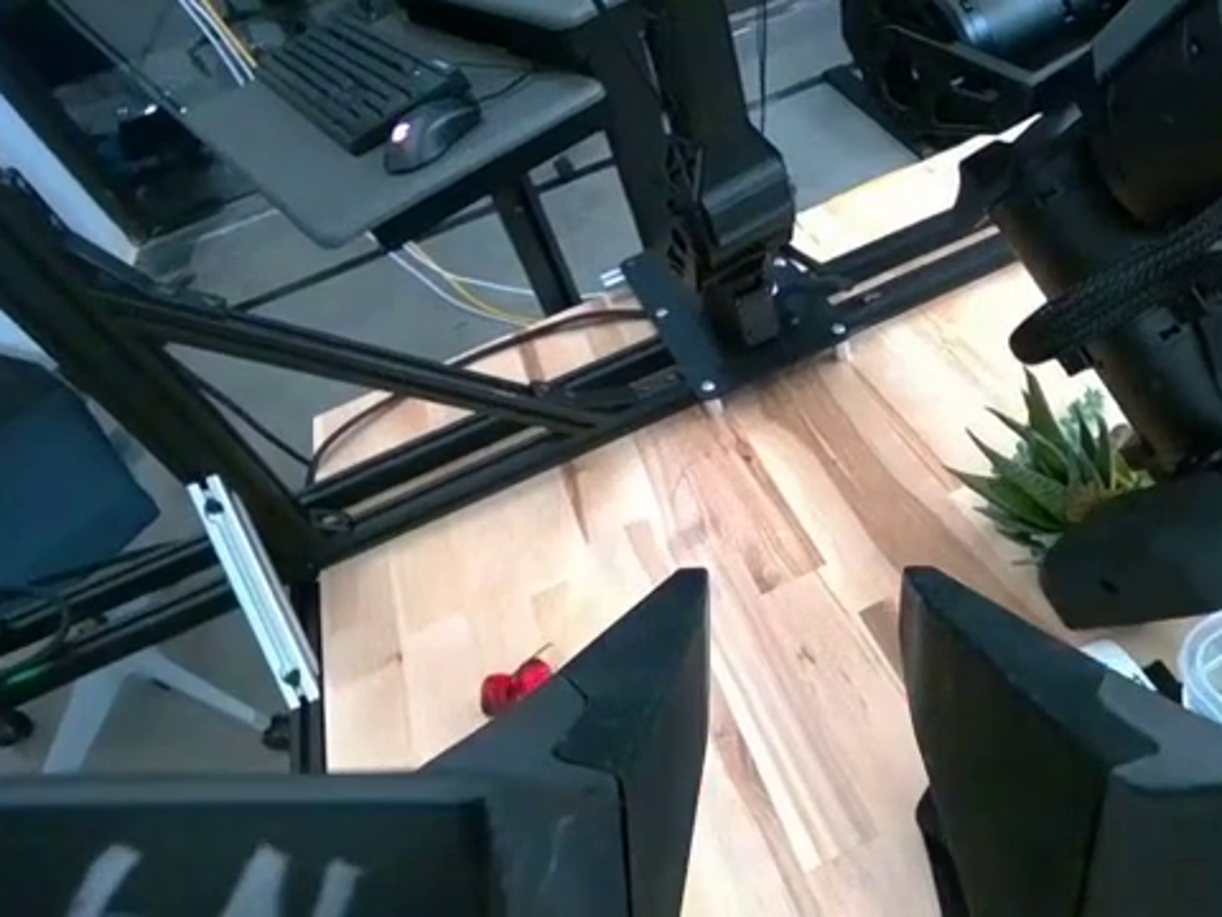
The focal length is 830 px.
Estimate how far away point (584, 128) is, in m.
0.954
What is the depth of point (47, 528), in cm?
122.4
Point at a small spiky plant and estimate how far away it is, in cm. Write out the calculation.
Location: (1052, 482)
Edge pixels: (984, 498), (1104, 417)
Apparent size = √((1104 − 984)² + (498 − 417)²) = 145 px
Actual size ≈ 6.7 cm
Distance from the camera = focal length × actual size / apparent size = 830 × 6.7 / 145 = 38.4 cm
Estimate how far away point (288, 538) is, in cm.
55.9
